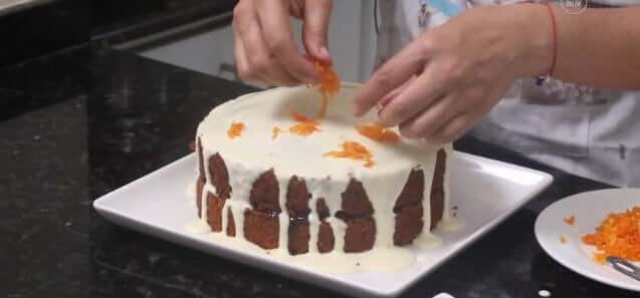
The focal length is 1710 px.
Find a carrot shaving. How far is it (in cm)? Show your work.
Position in the image: (327, 84)
Endpoints: (324, 116), (327, 64)
Span in the image = √((327 - 324)² + (116 - 64)²) = 52 px
Actual span ≈ 4.8 cm
Depth = focal length × actual span / span in the image = 1710 × 4.8 / 52 = 157.8 cm
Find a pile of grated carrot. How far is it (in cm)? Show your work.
Position in the image: (353, 153)
Endpoints: (324, 154), (373, 157)
Span in the image = √((373 - 324)² + (157 - 154)²) = 49 px
Actual span ≈ 4.3 cm
Depth = focal length × actual span / span in the image = 1710 × 4.3 / 49 = 150.1 cm
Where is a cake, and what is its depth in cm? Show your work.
Position in the image: (314, 176)
Endpoints: (196, 154), (447, 198)
Span in the image = √((447 - 196)² + (198 - 154)²) = 255 px
Actual span ≈ 22.6 cm
Depth = focal length × actual span / span in the image = 1710 × 22.6 / 255 = 151.6 cm
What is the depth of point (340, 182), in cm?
147.8
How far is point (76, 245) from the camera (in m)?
1.535
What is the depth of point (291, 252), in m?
1.503
